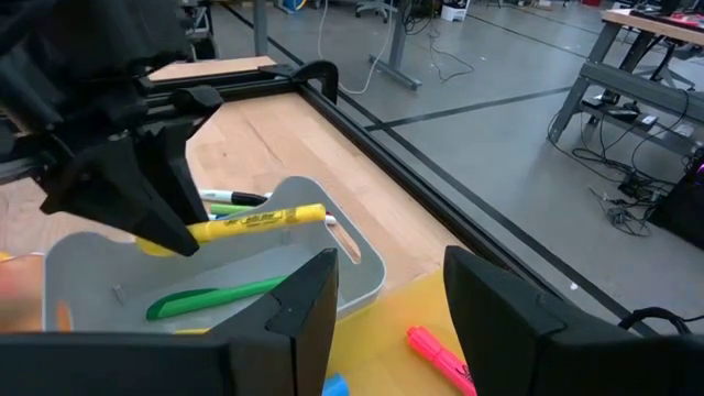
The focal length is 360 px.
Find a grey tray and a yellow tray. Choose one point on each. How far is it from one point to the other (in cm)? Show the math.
Grey tray: at (106, 279), depth ~ 26.5 cm
Yellow tray: at (382, 369), depth ~ 27.1 cm
Difference across the image ~ 21.9 cm
Depth difference = 27.1 - 26.5 = 0.6 cm
Straight-line distance = sqrt(difference across the image**2 + depth difference**2) = sqrt(21.9**2 + 0.6**2) = 21.9 cm
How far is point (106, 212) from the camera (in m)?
0.203
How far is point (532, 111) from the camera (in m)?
2.804
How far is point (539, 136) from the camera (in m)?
2.494
